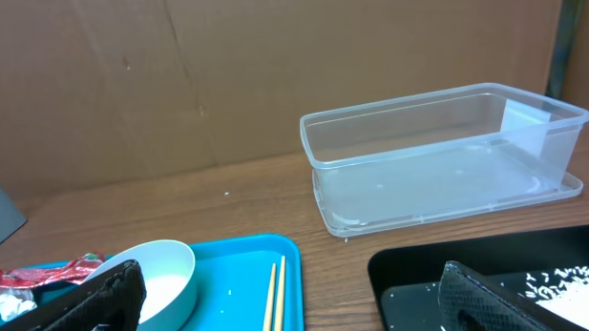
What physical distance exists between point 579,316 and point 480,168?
16.0 cm

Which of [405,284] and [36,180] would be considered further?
[36,180]

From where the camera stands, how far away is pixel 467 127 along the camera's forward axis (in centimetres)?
51.2

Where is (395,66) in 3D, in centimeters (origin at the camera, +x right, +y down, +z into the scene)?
(18.7, -18.4, 57.2)

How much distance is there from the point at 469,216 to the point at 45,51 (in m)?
0.71

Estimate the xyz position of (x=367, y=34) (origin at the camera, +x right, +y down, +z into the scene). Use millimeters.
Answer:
(128, -231, 546)

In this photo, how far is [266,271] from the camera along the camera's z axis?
345 millimetres

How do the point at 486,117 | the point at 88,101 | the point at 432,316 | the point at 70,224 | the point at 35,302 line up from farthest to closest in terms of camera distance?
1. the point at 88,101
2. the point at 70,224
3. the point at 486,117
4. the point at 35,302
5. the point at 432,316

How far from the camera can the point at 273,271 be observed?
339 mm

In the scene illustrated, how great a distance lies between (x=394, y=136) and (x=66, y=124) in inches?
24.21

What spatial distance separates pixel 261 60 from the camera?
555 millimetres

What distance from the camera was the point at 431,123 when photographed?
505 millimetres

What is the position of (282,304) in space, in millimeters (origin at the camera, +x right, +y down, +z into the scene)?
(-12, 133, 296)

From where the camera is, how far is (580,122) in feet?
1.09

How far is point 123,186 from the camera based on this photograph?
63.8 cm

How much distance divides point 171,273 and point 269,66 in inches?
14.98

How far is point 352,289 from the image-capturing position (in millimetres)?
309

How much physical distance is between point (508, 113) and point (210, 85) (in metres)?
0.49

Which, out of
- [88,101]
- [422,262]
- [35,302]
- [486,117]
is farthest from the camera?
[88,101]

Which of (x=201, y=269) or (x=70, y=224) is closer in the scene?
(x=201, y=269)

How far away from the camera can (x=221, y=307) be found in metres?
0.31

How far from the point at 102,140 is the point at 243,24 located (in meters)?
0.36

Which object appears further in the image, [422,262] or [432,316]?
[422,262]
